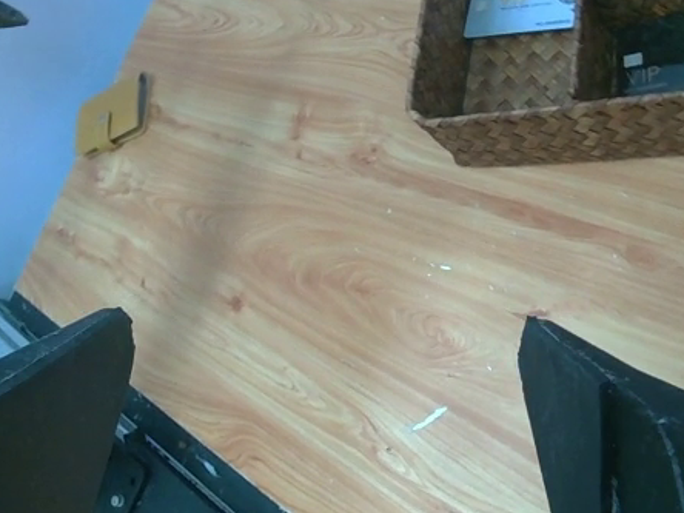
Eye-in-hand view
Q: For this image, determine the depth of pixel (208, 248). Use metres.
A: 0.614 metres
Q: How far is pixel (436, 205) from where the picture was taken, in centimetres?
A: 49.1 centimetres
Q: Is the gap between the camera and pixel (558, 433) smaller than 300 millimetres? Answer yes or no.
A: Yes
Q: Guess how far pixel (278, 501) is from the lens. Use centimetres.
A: 49.4 centimetres
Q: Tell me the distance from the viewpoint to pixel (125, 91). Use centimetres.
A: 74.0 centimetres
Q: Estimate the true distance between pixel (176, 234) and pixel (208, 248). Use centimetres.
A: 5.2 centimetres
